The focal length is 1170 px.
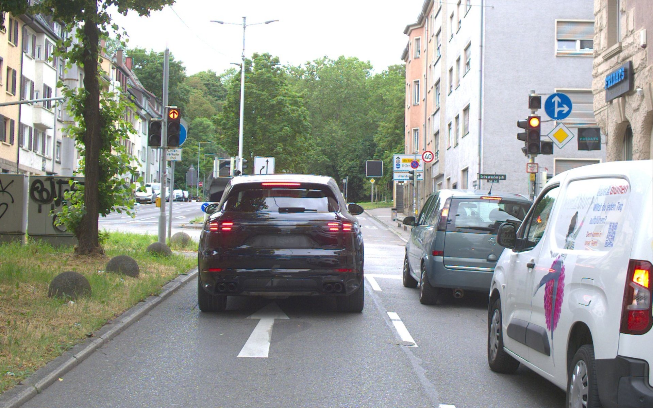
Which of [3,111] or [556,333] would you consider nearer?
[556,333]

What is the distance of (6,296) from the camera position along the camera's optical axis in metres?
12.7

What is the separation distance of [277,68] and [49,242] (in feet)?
175

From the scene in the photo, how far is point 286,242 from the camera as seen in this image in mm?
13184

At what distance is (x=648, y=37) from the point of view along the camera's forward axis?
2337 centimetres

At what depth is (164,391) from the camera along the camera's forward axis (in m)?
8.67

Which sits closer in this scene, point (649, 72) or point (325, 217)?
point (325, 217)

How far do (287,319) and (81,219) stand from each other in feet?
29.7

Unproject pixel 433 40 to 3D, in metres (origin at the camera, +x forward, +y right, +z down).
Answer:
(73.46, 6.85, -10.00)

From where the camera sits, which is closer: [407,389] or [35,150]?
[407,389]

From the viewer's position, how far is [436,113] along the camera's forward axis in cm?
6912

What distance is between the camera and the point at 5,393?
25.9 feet

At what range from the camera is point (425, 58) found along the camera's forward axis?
73.9m

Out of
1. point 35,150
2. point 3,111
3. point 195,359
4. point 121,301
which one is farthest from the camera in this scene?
point 35,150

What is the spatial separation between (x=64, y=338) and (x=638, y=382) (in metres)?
5.80

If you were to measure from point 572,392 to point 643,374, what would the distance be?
4.18ft

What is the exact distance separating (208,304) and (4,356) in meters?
4.71

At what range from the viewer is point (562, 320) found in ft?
25.6

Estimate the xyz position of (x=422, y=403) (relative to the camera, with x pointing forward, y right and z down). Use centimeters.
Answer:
(849, 72, 147)

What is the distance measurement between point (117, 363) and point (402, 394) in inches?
102

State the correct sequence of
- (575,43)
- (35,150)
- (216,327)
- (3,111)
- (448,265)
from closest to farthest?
(216,327), (448,265), (575,43), (3,111), (35,150)

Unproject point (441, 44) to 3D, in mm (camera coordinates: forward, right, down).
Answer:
(67838, 6804, -9014)

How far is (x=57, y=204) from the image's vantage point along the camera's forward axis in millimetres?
21433
